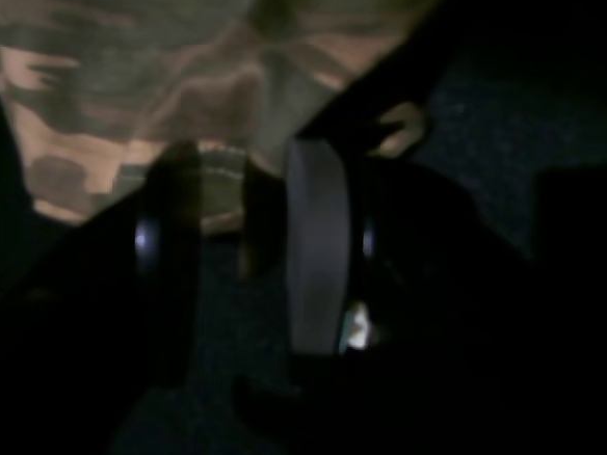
Does point (498, 103) lie farther from the camera than point (222, 378)?
nope
Please compute the straight-line distance between point (258, 384) and point (498, 103).
The straight-line distance between point (258, 384) and point (498, 103) is 108 mm.
Point (222, 378) and point (438, 129): distance?
The direct distance between point (222, 378) and point (438, 129) works out to 108 mm.
Of the two, point (258, 384) and point (532, 110), which is closest to the camera?
Comparing point (258, 384) with point (532, 110), the nearer to the camera is point (532, 110).
Camera distance of point (232, 300)?
The depth of point (232, 300) is 183 mm.
Find the depth of point (438, 129).
Point (438, 129) appears at a camera distance of 135 mm.
